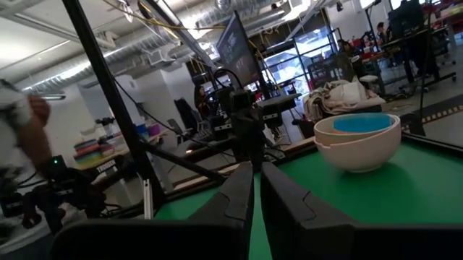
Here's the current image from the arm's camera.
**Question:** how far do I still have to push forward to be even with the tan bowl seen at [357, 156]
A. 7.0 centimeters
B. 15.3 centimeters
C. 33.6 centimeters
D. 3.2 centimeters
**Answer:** C.

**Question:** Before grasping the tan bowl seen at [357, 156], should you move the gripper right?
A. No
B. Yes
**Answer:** B.

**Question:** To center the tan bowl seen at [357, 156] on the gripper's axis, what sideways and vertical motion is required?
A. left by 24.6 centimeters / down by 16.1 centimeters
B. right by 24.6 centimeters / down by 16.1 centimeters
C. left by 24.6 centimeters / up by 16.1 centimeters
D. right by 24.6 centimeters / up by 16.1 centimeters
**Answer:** B.

